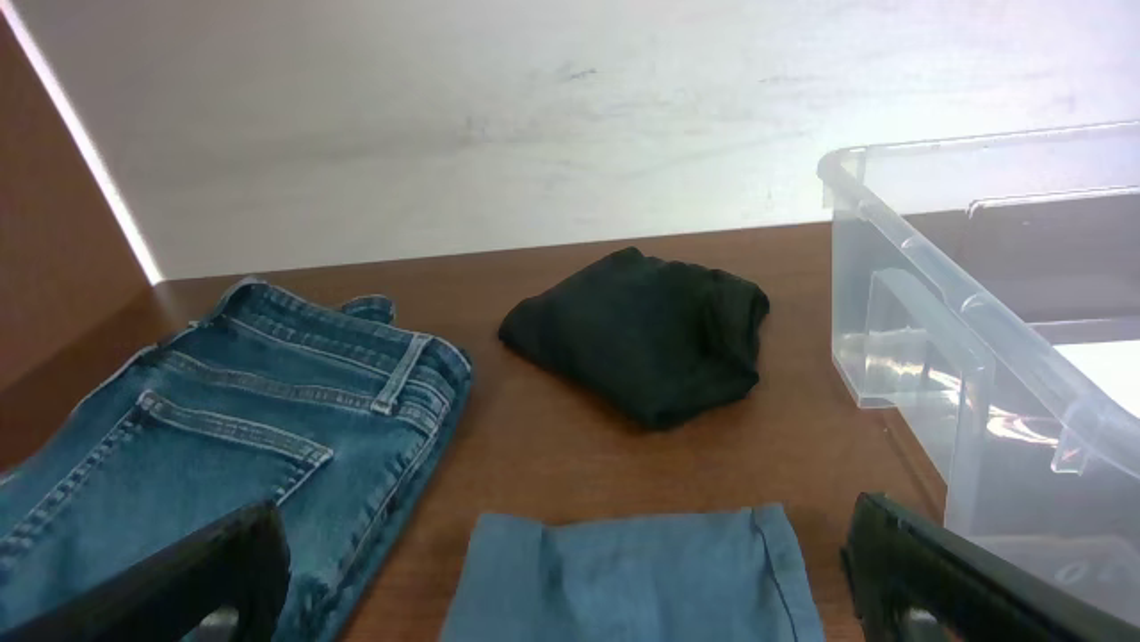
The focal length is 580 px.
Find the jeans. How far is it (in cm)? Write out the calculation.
Position in the image: (291, 407)
Endpoints: (39, 451), (432, 466)
Size in the image = √((432 - 39)² + (466 - 451)²) = 393 px
Physical size ≈ 22.9 cm
Distance = focal length · physical size / size in the image = 580 · 22.9 / 393 = 33.8 cm
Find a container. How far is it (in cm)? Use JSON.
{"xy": [987, 223], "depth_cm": 36.1}
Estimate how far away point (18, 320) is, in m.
0.534
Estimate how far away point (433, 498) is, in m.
0.332
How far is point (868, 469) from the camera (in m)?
0.312
